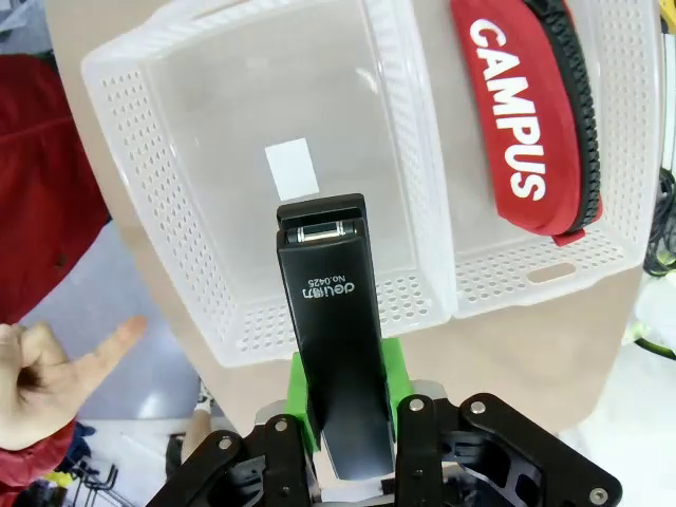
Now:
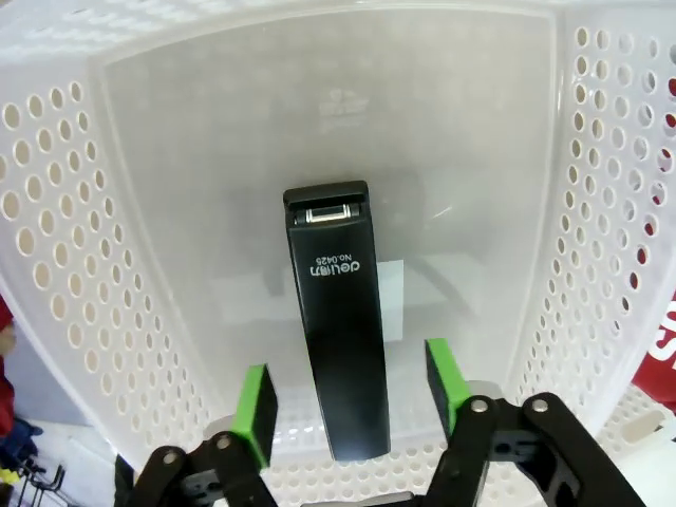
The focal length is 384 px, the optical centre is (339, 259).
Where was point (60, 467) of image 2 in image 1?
[113, 466]
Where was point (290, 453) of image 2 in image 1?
[270, 300]
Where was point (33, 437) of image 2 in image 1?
[85, 438]
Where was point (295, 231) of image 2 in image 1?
moved
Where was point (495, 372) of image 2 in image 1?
[396, 219]
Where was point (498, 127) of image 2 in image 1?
[336, 58]
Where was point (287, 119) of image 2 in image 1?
[233, 74]
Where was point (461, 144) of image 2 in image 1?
[318, 70]
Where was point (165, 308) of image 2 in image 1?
[184, 182]
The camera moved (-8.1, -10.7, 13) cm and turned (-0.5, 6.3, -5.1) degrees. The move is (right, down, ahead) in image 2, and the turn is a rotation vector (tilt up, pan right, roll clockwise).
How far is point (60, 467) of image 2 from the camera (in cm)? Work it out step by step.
Match in image 1: (113, 466)
Lens distortion: too large to triangulate
Depth ≈ 193.4 cm
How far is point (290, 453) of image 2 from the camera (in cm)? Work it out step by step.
Match in image 1: (270, 300)
Lens distortion: too large to triangulate
Depth ≈ 24.6 cm
